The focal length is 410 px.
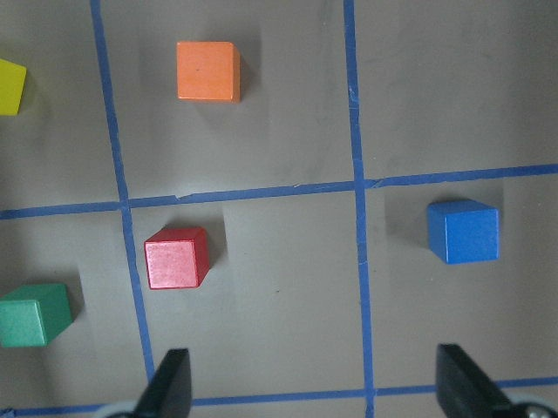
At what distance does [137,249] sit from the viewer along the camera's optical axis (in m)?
0.435

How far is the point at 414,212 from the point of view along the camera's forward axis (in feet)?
1.373

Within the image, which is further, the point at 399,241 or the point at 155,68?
the point at 399,241

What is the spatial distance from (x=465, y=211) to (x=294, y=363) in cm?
24.5

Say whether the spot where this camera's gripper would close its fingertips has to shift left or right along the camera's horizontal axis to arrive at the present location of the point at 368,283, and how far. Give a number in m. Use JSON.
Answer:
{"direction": "right", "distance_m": 0.082}

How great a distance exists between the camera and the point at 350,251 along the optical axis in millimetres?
428

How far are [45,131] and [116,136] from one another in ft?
0.240

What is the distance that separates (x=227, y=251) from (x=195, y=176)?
0.086 meters

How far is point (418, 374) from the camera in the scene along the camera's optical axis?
45.2 centimetres

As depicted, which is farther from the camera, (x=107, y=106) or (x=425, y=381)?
(x=425, y=381)

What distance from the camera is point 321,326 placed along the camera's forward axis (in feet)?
1.460

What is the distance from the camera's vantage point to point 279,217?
0.424 metres

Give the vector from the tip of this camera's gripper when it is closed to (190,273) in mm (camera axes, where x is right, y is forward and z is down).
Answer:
(-97, 225, 4)

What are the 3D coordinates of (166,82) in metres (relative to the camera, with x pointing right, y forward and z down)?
(-0.113, 0.401, -0.125)

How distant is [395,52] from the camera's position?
390 mm

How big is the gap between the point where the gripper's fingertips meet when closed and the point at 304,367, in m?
0.318

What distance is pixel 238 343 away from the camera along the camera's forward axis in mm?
452

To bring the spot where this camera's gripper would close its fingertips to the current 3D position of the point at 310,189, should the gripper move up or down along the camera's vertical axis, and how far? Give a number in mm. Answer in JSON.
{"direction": "up", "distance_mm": 78}

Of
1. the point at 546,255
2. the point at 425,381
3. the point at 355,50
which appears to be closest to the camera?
the point at 355,50

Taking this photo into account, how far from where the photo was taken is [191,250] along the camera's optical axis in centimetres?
38.1

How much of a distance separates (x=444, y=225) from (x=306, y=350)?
202 mm

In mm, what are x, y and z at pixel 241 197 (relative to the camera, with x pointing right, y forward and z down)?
(-41, 421, -12)

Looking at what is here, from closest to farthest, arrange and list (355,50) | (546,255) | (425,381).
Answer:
(355,50) < (546,255) < (425,381)

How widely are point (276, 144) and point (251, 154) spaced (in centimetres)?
2.8

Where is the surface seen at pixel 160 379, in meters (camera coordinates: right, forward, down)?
(-0.036, 0.123, 0.052)

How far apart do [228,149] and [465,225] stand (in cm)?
23.8

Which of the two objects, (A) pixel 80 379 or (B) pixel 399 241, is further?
(A) pixel 80 379
